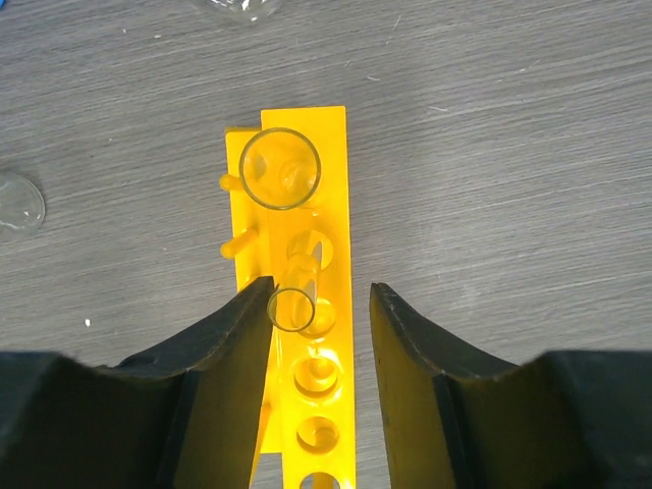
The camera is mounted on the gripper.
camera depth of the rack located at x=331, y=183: 18.0 centimeters
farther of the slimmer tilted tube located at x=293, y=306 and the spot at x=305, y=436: the spot at x=305, y=436
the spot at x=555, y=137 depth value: 26.7 centimeters
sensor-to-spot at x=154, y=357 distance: 7.7 centimeters
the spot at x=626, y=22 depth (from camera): 25.6 centimeters
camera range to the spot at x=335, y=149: 17.8 centimeters
